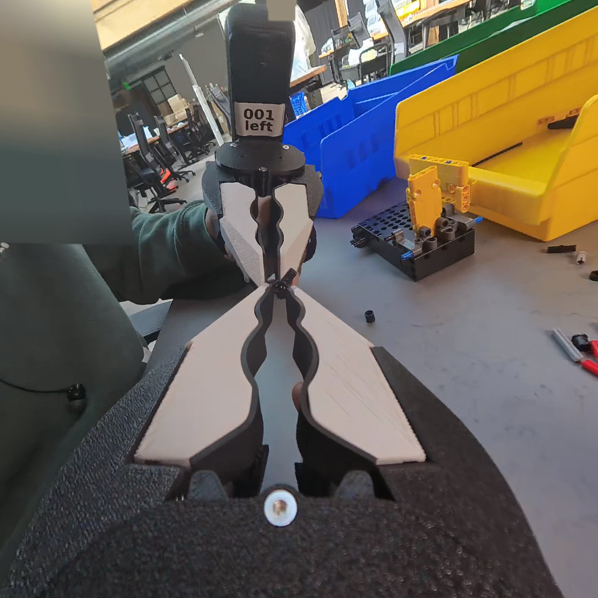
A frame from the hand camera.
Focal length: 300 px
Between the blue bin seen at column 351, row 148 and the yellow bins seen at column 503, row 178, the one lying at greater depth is the blue bin.
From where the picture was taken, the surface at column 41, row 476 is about 18.4 centimetres away.
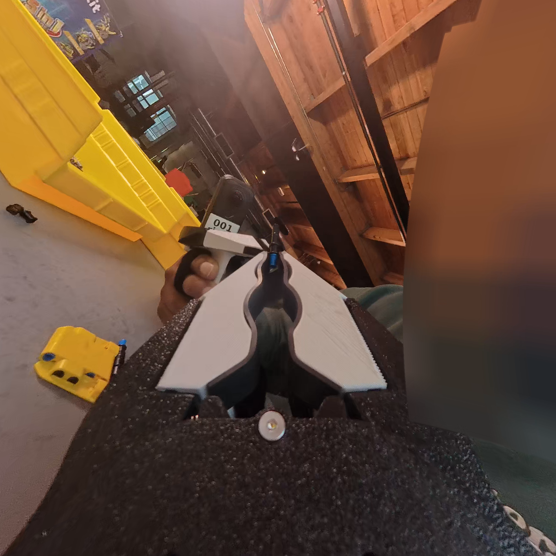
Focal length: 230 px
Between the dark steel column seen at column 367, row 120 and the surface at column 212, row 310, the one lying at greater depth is the dark steel column seen at column 367, row 120.
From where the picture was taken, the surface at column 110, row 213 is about 28.2 centimetres away.
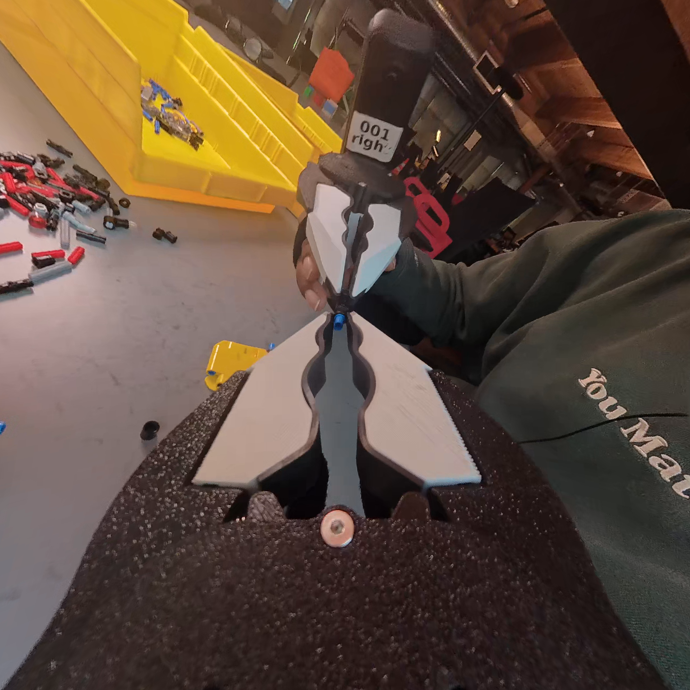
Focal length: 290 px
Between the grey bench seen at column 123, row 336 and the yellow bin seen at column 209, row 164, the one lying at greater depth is the yellow bin.
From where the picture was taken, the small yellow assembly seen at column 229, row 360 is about 20.9 centimetres away.
